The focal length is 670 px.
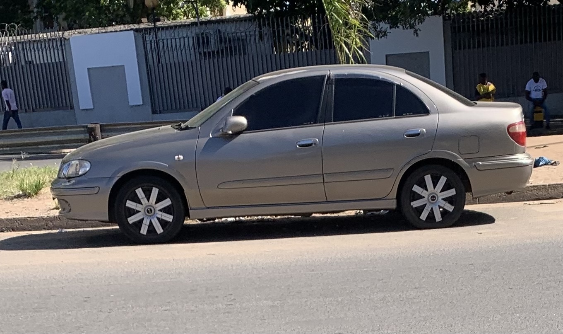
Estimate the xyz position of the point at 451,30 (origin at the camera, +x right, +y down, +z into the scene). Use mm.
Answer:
(4606, -3688, 17984)

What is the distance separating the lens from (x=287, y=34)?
1833 cm

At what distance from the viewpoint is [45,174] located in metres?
10.2

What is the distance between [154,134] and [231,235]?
138 centimetres

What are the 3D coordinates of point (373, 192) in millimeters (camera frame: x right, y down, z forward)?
(929, 253, 6711)

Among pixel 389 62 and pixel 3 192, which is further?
pixel 389 62

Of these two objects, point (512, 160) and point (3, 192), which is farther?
point (3, 192)

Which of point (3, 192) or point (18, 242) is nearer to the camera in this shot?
point (18, 242)

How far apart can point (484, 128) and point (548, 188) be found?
2059mm

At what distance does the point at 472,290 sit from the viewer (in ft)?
16.4

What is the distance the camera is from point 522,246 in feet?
20.0

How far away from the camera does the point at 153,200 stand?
6672 millimetres

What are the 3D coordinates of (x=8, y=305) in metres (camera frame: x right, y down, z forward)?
(-2.13, 1.08, 5.19)

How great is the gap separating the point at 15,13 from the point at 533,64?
20853 millimetres

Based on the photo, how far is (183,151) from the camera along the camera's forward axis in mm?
6578

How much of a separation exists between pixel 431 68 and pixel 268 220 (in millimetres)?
11412

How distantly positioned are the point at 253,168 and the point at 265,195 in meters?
0.32

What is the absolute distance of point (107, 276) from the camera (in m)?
5.81

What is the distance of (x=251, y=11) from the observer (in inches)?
717

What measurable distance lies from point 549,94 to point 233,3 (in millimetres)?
9010

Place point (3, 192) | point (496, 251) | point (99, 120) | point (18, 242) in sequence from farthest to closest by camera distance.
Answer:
point (99, 120)
point (3, 192)
point (18, 242)
point (496, 251)

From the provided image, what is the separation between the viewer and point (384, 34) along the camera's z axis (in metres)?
16.9

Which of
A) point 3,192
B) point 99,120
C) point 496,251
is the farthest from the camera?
point 99,120
